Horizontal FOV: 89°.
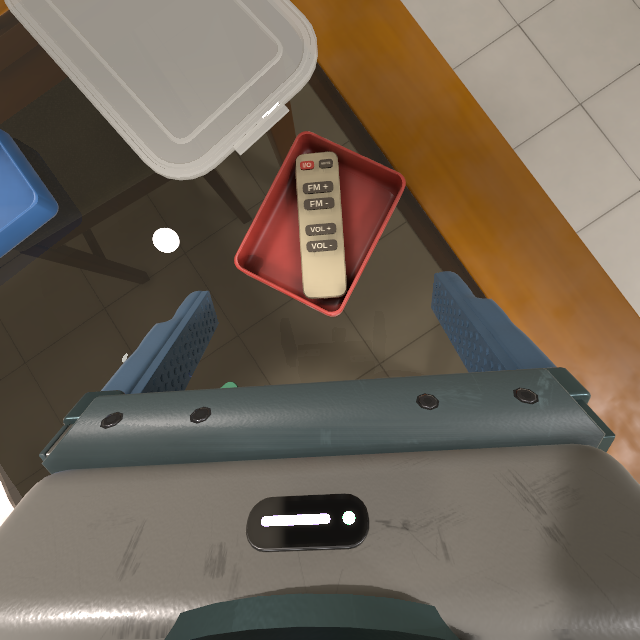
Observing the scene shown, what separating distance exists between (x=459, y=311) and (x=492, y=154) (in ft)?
0.762

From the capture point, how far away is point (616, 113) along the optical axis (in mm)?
1023

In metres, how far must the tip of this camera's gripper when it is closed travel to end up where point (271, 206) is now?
0.154

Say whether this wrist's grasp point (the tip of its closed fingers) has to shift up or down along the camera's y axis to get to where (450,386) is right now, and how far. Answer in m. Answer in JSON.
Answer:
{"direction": "down", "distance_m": 0.026}

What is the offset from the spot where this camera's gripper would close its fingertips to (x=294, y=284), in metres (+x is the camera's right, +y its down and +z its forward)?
(-0.023, -0.021, 0.121)

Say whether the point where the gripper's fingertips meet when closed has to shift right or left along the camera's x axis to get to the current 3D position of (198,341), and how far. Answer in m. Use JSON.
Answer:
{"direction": "left", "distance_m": 0.055}

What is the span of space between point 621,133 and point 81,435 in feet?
4.971

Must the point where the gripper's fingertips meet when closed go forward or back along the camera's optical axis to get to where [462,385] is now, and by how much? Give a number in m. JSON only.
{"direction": "back", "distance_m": 0.091}

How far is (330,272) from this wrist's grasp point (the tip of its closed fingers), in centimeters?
11.0

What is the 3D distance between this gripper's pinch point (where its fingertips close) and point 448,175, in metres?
0.202

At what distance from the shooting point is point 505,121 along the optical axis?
3.418 ft

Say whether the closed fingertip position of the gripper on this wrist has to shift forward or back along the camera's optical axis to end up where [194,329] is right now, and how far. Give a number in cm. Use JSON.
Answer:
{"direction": "back", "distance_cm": 2.2}

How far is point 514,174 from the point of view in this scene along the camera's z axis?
0.281 meters

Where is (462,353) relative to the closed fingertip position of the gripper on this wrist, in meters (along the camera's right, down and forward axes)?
(0.055, 0.024, -0.037)

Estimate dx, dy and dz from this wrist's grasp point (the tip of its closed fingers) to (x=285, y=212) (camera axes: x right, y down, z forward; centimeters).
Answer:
(-3.2, -8.6, 12.4)

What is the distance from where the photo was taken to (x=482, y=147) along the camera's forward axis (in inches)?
11.16

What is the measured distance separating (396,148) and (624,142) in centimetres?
122.4

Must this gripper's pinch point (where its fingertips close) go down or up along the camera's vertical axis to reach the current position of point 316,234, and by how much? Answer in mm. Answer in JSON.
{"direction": "up", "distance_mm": 61}

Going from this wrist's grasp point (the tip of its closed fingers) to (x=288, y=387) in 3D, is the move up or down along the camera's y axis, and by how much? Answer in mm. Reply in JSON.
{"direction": "down", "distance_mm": 27}

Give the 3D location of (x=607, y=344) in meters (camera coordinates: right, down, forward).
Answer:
(0.241, 0.021, 0.270)
